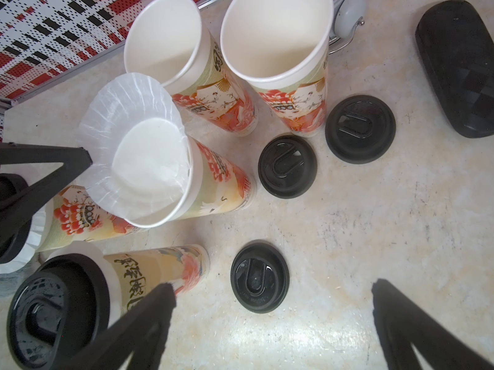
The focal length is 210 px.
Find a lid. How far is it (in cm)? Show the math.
Position in the image: (360, 130)
Edges: (336, 105), (383, 152)
Size in pixels = sqrt((383 - 336)**2 + (152 - 105)**2) = 66 px
Actual size ~ 8.6 cm
Distance from the camera = focal length * actual size / size in pixels = 210 * 8.6 / 66 = 27.4 cm
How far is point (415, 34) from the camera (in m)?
0.28
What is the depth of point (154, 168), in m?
0.18
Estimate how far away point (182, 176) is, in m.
0.17
